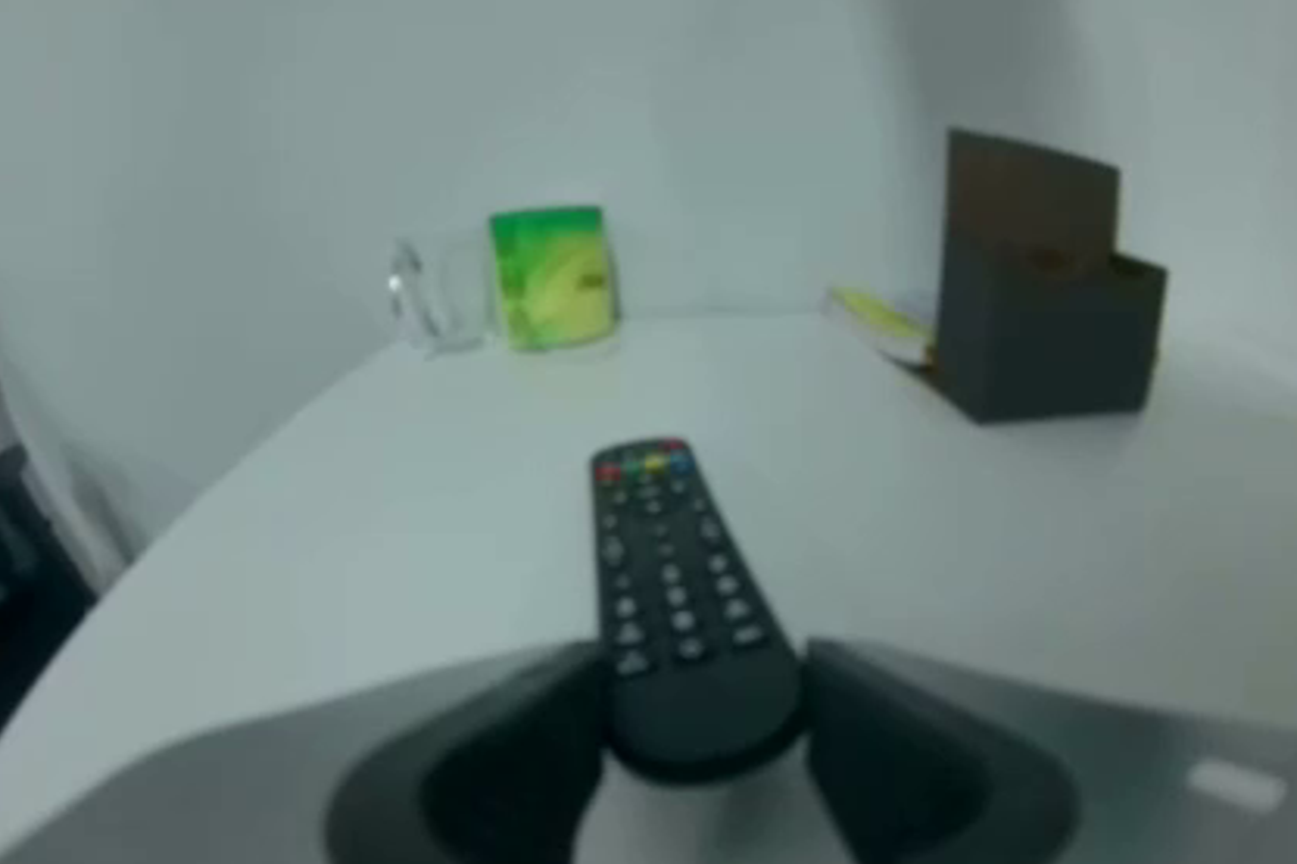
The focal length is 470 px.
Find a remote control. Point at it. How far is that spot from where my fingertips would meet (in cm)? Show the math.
Where the fingertips would meet: pixel (732, 628), depth ≈ 11.0 cm
Remote control: pixel (684, 600), depth ≈ 11.4 cm
Forward = object depth − fingertip depth = 11.4 − 11.0 = 0.4 cm
Right of the fingertips ≈ -1.2 cm
Down from the fingertips ≈ -0.6 cm
Distance = √(forward² + right² + down²) = √(0.4² + (-1.2)² + (-0.6)²) = 1.4 cm
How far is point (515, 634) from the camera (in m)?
0.134
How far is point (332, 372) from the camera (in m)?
0.431
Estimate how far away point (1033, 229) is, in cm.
25.9
